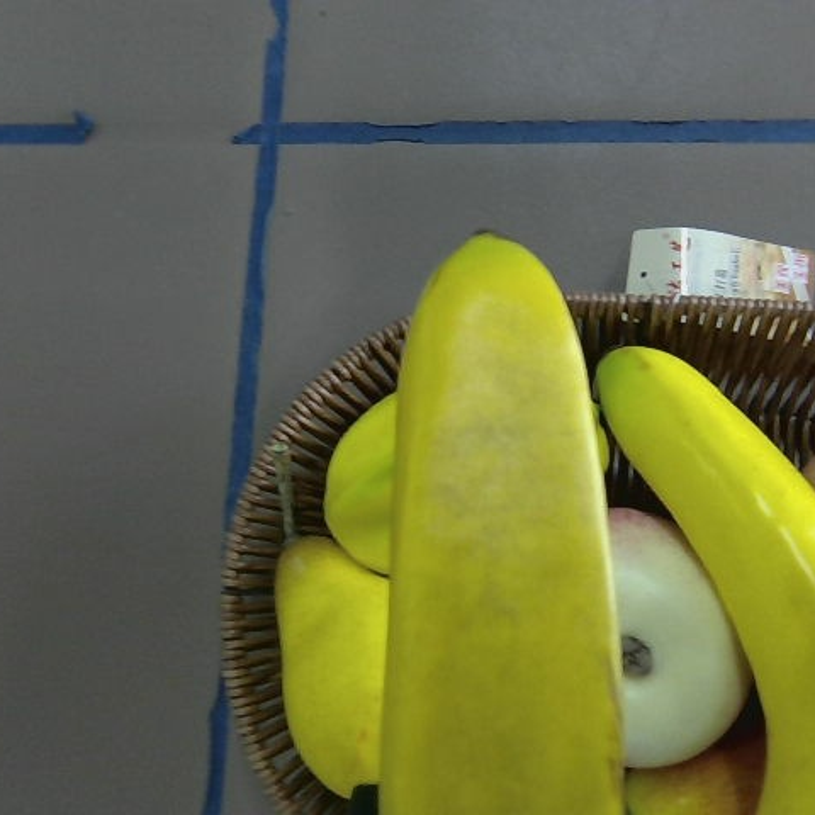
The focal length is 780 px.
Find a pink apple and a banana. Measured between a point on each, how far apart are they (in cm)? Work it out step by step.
Pink apple: at (685, 663), depth ≈ 23.1 cm
Banana: at (503, 674), depth ≈ 10.4 cm
Offset in the image plane ≈ 7.9 cm
Depth offset = 23.1 - 10.4 = 12.7 cm
Total distance = √(offset in the image plane² + depth offset²) = √(7.9² + 12.7²) = 15.0 cm
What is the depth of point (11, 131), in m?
0.379
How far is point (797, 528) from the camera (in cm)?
22.2
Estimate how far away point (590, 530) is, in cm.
11.0
